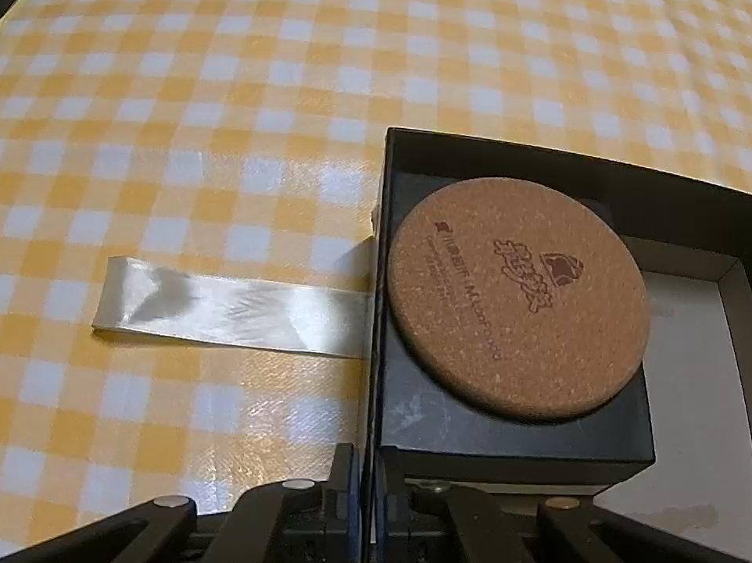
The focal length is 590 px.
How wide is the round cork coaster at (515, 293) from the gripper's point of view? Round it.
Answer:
Approx. 10 cm
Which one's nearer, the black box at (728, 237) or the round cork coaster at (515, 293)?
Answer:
The round cork coaster
